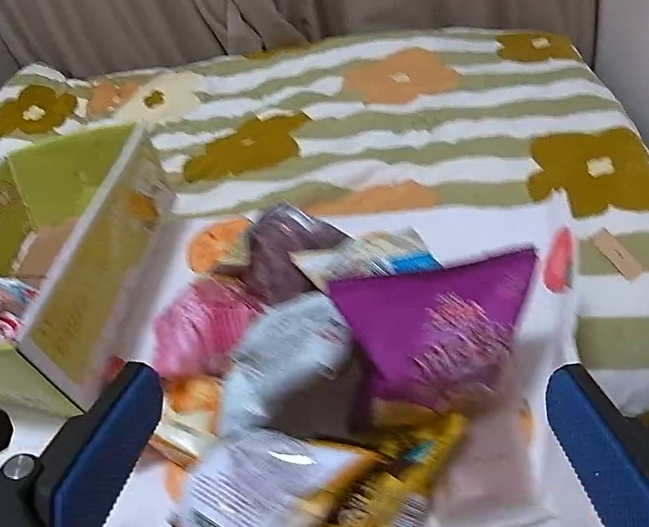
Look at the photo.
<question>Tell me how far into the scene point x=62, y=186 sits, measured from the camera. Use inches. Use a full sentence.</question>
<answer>Point x=62, y=186 lies at roughly 18.4 in from the camera.</answer>
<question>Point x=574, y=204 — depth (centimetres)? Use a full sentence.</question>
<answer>The distance from the camera to point x=574, y=204 is 55.8 cm.</answer>
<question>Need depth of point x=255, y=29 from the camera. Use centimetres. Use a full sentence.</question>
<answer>Relative to the camera, point x=255, y=29 sits at a depth of 113.9 cm.</answer>
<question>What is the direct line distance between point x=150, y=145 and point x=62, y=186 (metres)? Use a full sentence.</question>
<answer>The direct distance between point x=150, y=145 and point x=62, y=186 works out to 0.151 m.</answer>
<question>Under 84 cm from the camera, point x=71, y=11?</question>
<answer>No</answer>
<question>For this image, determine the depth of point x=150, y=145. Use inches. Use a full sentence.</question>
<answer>Point x=150, y=145 is at a depth of 16.1 in.</answer>
